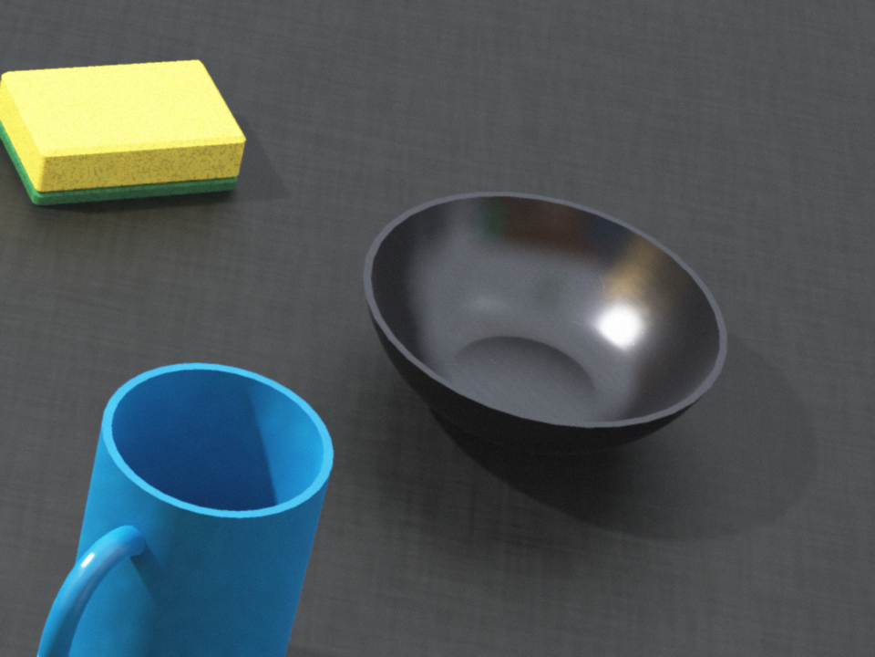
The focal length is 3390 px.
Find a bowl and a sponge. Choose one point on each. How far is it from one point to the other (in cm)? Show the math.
Bowl: at (541, 321), depth ≈ 136.0 cm
Sponge: at (118, 132), depth ≈ 136.4 cm
Gap across the image ≈ 18.6 cm
Depth gap = 136.4 − 136.0 = 0.4 cm
Total distance = √(gap across the image² + depth gap²) = √(18.6² + 0.4²) = 18.6 cm
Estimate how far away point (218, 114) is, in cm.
138.9
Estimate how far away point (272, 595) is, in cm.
110.0
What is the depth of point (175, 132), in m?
1.372
